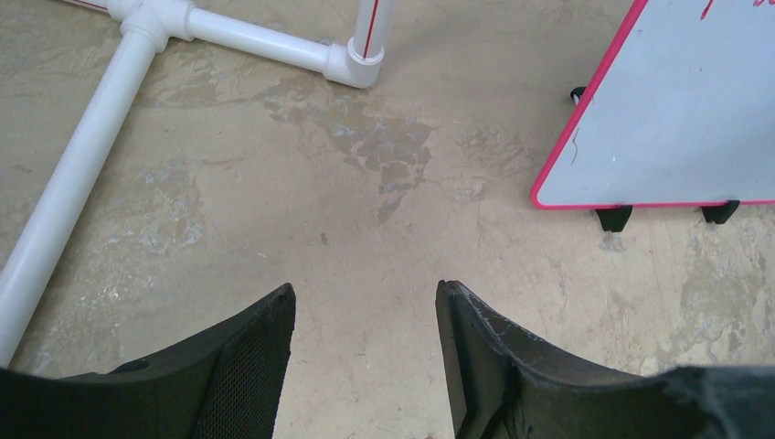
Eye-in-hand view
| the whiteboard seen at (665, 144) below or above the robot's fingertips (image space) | above |
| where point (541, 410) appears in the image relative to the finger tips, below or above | below |
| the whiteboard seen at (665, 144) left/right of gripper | right |
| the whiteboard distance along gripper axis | 19.9cm |
